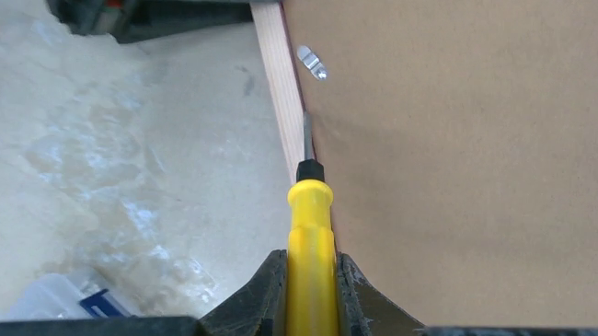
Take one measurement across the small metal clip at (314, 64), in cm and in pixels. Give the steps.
Real size ≈ 2.3 cm
Edges: (299, 47), (326, 77)
Apparent size = √((326 - 299)² + (77 - 47)²) = 40 px
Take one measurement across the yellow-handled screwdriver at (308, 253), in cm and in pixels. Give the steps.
Real size ≈ 1.5 cm
Edges: (288, 253), (334, 253)
Apparent size = 334 - 288 = 46 px
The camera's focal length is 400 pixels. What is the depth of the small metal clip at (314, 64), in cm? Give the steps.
Distance from the camera = focal length · real size / apparent size = 400 · 2.3 / 40 = 23.0 cm
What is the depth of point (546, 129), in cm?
21.3
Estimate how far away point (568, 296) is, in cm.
22.2
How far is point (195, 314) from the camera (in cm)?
25.6
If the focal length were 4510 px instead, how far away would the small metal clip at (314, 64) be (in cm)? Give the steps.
Distance from the camera = focal length · real size / apparent size = 4510 · 2.3 / 40 = 259.3 cm
